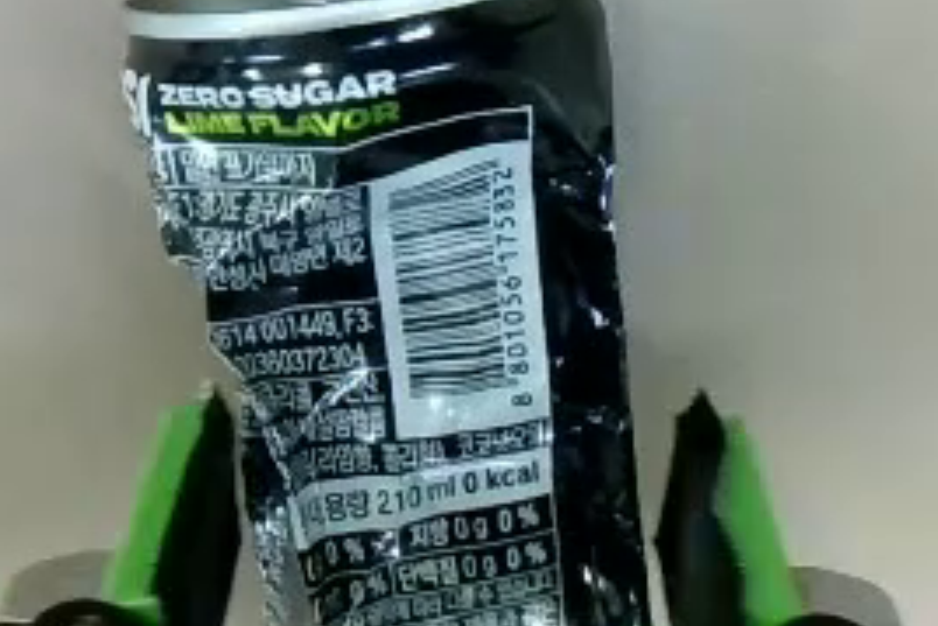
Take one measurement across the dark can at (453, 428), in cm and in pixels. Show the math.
True span: about 4.2 cm
Edge pixels: (241, 458), (626, 405)
Span in pixels = sqrt((626 - 241)^2 + (458 - 405)^2) = 389 px
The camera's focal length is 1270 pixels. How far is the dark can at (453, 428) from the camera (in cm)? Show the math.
Distance from the camera = focal length * true span / span in pixels = 1270 * 4.2 / 389 = 13.7 cm
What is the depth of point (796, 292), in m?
0.174
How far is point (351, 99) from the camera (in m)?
0.119
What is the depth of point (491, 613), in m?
0.132
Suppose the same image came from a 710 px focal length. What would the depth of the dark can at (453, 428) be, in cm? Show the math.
Distance from the camera = focal length * true span / span in pixels = 710 * 4.2 / 389 = 7.7 cm
